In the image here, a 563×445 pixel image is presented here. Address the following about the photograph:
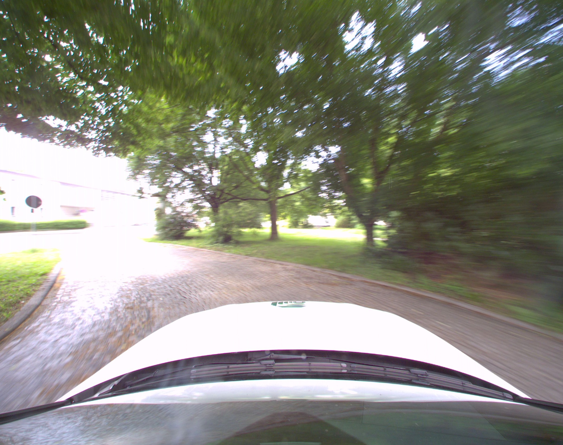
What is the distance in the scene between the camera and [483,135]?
2.51 metres

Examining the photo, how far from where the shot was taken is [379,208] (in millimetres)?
6370

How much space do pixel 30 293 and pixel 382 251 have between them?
28.6 feet

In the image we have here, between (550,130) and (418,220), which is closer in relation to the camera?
(550,130)

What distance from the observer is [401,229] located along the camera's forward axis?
5.51 meters

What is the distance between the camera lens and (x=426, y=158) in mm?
4841

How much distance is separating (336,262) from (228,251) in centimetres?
559

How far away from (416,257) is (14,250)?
61.8 ft

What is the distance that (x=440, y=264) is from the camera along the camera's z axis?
496 centimetres

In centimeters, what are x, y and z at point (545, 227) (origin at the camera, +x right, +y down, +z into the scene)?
(394, 10, 318)

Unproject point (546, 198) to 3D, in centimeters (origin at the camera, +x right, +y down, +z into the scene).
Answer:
(417, -37, 337)

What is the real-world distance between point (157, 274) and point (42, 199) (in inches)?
354

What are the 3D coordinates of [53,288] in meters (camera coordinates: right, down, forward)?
(-5.53, 1.58, 5.01)

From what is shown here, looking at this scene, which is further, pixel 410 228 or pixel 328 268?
pixel 328 268

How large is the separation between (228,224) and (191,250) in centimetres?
276

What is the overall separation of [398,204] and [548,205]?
2684mm

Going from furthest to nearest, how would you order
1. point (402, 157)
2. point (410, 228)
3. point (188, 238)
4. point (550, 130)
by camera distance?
1. point (188, 238)
2. point (410, 228)
3. point (402, 157)
4. point (550, 130)

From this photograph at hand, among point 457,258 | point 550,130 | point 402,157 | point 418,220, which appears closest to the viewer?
point 550,130

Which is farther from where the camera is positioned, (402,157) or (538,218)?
(402,157)

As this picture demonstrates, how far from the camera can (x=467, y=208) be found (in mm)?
4268

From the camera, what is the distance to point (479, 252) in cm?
394

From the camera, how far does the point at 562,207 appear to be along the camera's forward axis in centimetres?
324

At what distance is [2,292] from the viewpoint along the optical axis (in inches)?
178
